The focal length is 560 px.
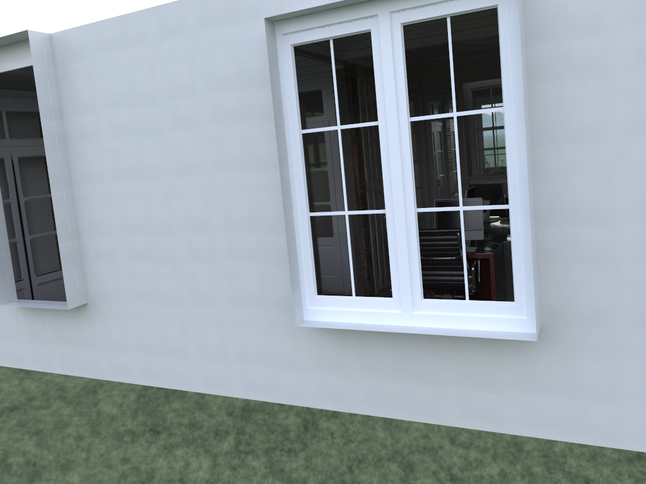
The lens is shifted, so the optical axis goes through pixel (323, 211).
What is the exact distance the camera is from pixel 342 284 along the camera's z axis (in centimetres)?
703

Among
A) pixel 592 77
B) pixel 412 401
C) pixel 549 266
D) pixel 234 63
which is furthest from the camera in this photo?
pixel 234 63

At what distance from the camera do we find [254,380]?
166 inches

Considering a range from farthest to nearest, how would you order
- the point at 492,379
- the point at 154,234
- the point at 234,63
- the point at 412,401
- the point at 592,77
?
the point at 154,234, the point at 234,63, the point at 412,401, the point at 492,379, the point at 592,77

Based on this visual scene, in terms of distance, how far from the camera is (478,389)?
11.4ft

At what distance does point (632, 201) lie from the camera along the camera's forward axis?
9.75 feet

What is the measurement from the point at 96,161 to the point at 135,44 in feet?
3.38

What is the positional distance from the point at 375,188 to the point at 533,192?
3.92 meters

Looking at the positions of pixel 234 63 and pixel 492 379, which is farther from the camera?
pixel 234 63

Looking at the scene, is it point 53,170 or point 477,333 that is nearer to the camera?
point 477,333

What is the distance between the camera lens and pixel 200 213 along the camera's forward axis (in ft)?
13.9

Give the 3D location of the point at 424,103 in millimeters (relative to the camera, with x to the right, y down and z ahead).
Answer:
(1620, -1715, 8880)

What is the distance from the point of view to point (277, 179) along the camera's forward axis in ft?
12.8

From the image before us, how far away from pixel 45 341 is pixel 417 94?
20.4 feet

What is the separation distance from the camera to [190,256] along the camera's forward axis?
171 inches

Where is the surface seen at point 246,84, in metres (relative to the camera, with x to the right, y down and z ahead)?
(-0.54, -0.89, 3.91)

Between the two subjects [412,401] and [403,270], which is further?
[412,401]

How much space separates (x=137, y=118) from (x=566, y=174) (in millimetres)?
3126

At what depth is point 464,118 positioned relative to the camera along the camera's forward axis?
867 centimetres

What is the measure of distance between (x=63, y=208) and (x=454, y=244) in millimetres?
3412

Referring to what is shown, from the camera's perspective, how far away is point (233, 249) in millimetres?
4145

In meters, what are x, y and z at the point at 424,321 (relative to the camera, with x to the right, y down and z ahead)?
(0.62, 0.68, 3.43)

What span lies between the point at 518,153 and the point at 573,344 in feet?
3.76
